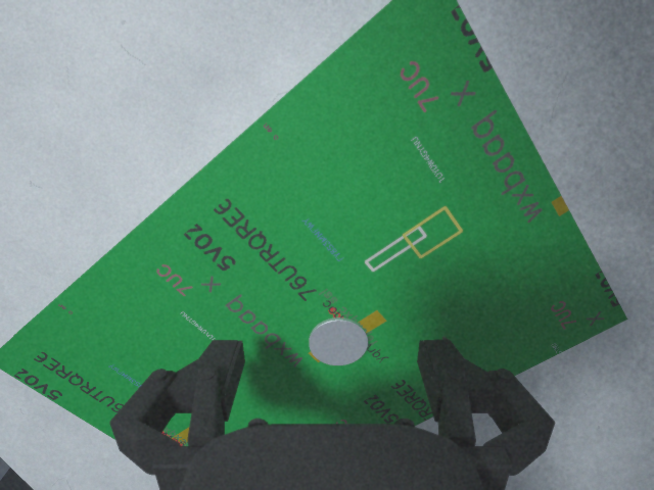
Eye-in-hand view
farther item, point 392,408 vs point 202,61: Point 392,408
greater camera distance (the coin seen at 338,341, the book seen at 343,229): The coin
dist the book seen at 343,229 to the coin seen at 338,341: 2.1 inches
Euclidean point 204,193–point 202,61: 1.8 inches
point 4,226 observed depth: 6.3 inches
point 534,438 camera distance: 3.9 inches
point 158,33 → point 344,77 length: 2.6 inches
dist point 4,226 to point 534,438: 8.2 inches
